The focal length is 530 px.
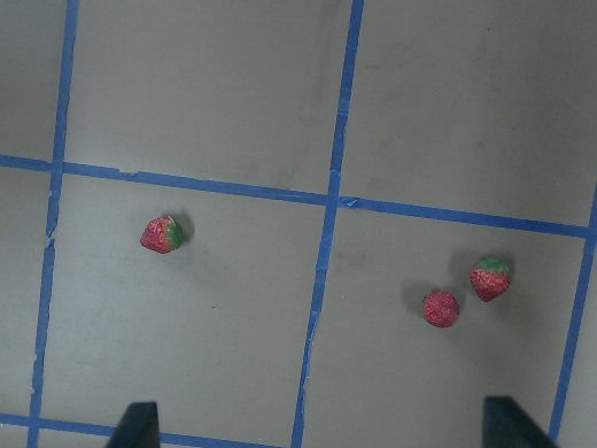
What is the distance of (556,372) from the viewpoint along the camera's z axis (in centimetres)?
50.0

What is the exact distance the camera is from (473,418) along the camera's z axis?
50.1 centimetres

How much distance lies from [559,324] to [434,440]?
0.513 ft

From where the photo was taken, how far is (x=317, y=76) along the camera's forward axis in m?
0.46

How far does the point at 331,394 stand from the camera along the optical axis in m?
0.49

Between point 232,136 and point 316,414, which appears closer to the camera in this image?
point 232,136

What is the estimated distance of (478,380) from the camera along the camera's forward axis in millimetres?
497

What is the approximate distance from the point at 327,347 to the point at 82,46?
34.1 centimetres

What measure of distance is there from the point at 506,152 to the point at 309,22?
0.677ft

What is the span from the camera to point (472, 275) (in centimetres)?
47.1

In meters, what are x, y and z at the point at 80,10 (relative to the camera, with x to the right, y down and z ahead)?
(-0.185, -0.181, 0.445)

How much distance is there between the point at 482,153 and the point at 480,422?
0.25 m

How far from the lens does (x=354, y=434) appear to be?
0.50m

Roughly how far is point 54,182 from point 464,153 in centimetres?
36.0

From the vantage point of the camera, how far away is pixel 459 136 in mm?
472

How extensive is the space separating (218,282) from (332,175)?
0.14 m

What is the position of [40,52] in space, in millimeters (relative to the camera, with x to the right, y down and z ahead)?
(-221, -147, 447)

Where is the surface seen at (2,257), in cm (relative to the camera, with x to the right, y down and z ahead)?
(-26.2, 3.0, 46.2)

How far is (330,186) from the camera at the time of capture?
47.1 cm
